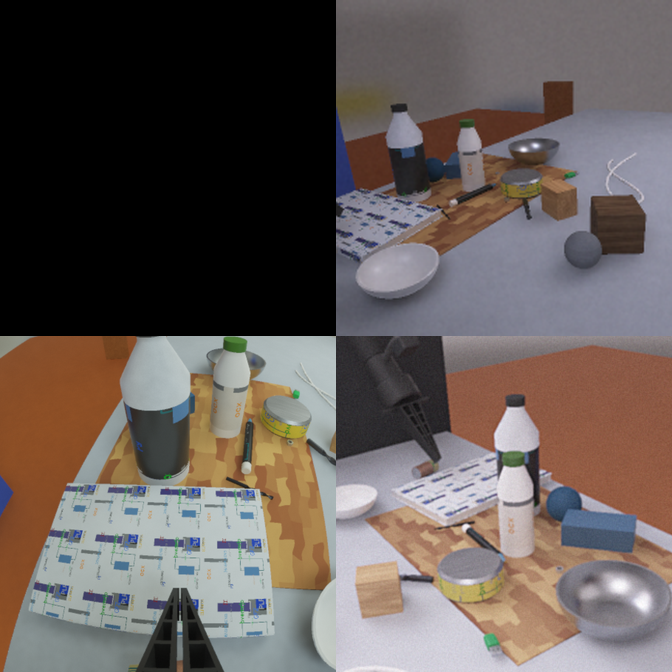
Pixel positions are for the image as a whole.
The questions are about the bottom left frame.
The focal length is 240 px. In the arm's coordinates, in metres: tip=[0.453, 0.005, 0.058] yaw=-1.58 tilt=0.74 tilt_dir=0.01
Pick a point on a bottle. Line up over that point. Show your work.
Bottle: at (157, 405)
Where the gripper would land if lowered straight down: (180, 604)
Offset right in the picture ≈ -0.018 m
Offset up in the picture ≈ 0.145 m
Picture right, in the arm's axes = (cos(yaw), sin(yaw)) = (cos(-1.58), sin(-1.58)) = (-0.009, -1.000)
Picture up, in the arm's axes = (-sin(yaw), cos(yaw)) = (1.000, -0.009)
Move = offset right * picture right + offset up * picture up = -0.018 * (-0.009, -1.000) + 0.145 * (1.000, -0.009) = (0.145, 0.017) m
New position = tip + move = (0.453, 0.005) + (0.145, 0.017) = (0.598, 0.022) m
Length of the move = sqrt(0.145^2 + 0.017^2) = 0.146 m
Lined up before moving (within 0.02 m)? 0.146 >= 0.02, so no
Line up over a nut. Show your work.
Nut: at (289, 442)
Where the gripper would land if lowered straight down: (180, 604)
Offset right in the picture ≈ 0.172 m
Offset up in the picture ≈ 0.232 m
Picture right, in the arm's axes = (cos(yaw), sin(yaw)) = (cos(-1.58), sin(-1.58)) = (-0.009, -1.000)
Picture up, in the arm's axes = (-sin(yaw), cos(yaw)) = (1.000, -0.009)
Move = offset right * picture right + offset up * picture up = 0.172 * (-0.009, -1.000) + 0.232 * (1.000, -0.009) = (0.230, -0.174) m
New position = tip + move = (0.453, 0.005) + (0.230, -0.174) = (0.683, -0.169) m
Length of the move = sqrt(0.230^2 + (-0.174)^2) = 0.288 m
Lined up before moving (within 0.02 m)? 0.288 >= 0.02, so no
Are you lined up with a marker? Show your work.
Marker: at (247, 447)
Where the gripper would land if lowered straight down: (180, 604)
Offset right in the picture ≈ 0.093 m
Offset up in the picture ≈ 0.204 m
Picture right, in the arm's axes = (cos(yaw), sin(yaw)) = (cos(-1.58), sin(-1.58)) = (-0.009, -1.000)
Picture up, in the arm's axes = (-sin(yaw), cos(yaw)) = (1.000, -0.009)
Move = offset right * picture right + offset up * picture up = 0.093 * (-0.009, -1.000) + 0.204 * (1.000, -0.009) = (0.203, -0.095) m
New position = tip + move = (0.453, 0.005) + (0.203, -0.095) = (0.656, -0.090) m
Length of the move = sqrt(0.203^2 + (-0.095)^2) = 0.224 m
Lined up (within 0.02 m)? 0.224 >= 0.02, so no
